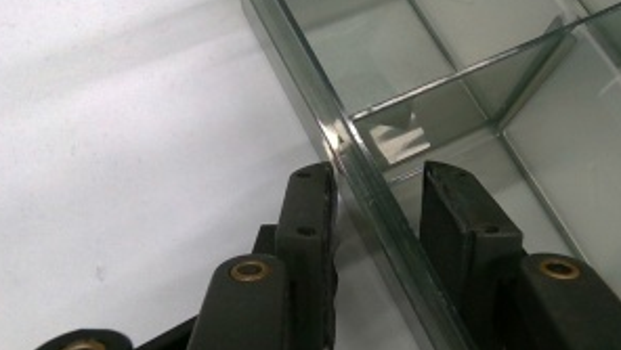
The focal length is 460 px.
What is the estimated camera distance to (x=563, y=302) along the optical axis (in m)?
0.06

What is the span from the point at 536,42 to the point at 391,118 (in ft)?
0.10

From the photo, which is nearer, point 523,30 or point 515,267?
point 515,267

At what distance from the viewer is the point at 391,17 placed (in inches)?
5.31

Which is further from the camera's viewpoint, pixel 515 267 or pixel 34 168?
pixel 34 168

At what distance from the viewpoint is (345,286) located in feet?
0.35

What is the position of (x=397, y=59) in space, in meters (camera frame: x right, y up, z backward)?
(0.025, 0.033, -0.130)

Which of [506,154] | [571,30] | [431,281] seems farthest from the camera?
[506,154]

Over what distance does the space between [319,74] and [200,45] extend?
68 mm

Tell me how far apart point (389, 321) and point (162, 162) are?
2.71 inches

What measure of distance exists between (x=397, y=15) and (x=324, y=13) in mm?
22

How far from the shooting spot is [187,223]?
0.11 meters

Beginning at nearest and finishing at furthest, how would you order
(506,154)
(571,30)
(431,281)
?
1. (431,281)
2. (571,30)
3. (506,154)

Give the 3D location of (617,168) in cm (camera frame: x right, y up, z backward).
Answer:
(6.2, 0.1, -8.7)

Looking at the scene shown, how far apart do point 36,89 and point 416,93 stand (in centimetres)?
10.3

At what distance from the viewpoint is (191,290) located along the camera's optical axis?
0.11 m

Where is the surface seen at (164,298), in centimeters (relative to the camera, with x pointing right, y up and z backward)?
(-3.3, -2.9, -10.7)

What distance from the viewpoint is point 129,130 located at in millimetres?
123

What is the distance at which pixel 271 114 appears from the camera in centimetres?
12.4

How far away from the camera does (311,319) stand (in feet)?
0.24

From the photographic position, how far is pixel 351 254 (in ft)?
0.36

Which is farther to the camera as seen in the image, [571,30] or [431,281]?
[571,30]

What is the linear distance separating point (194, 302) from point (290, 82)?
59mm
